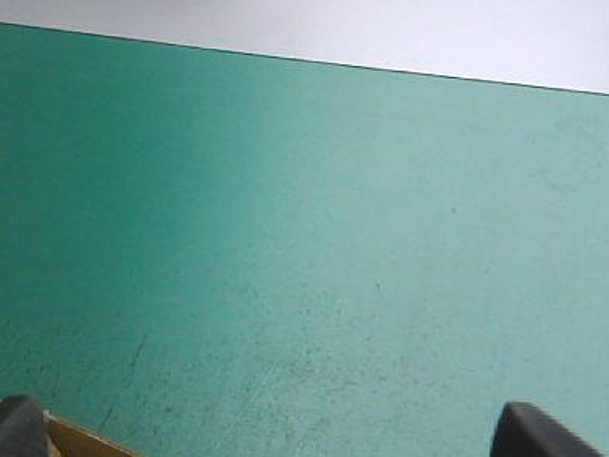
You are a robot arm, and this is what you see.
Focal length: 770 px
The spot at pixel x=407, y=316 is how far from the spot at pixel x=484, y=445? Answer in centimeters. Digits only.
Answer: 9.7
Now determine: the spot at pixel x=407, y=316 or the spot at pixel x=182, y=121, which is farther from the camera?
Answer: spot at pixel x=182, y=121
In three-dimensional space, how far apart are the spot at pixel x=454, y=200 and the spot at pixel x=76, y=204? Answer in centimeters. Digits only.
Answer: 28.5
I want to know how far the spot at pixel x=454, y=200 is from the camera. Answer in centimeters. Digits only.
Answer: 58.6
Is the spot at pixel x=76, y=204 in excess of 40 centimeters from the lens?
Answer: Yes
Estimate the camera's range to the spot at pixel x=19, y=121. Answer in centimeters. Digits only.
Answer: 63.5
